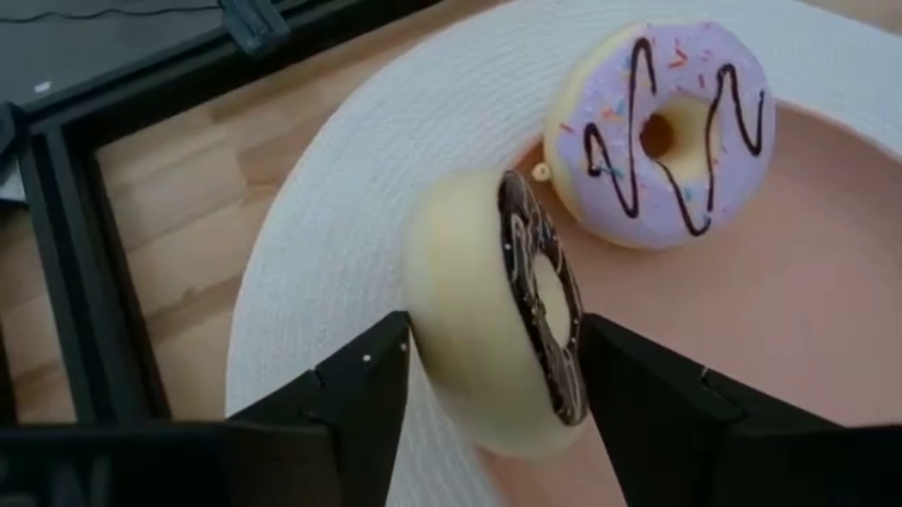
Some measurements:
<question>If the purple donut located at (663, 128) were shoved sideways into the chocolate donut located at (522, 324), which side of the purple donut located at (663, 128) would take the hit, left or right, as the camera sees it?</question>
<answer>left</answer>
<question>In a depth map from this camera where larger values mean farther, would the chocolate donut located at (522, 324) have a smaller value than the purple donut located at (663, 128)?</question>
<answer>yes</answer>
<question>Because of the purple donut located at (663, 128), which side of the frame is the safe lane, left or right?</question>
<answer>left</answer>
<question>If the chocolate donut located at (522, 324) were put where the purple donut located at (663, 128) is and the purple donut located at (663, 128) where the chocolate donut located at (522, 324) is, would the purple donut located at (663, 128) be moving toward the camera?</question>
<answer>yes</answer>
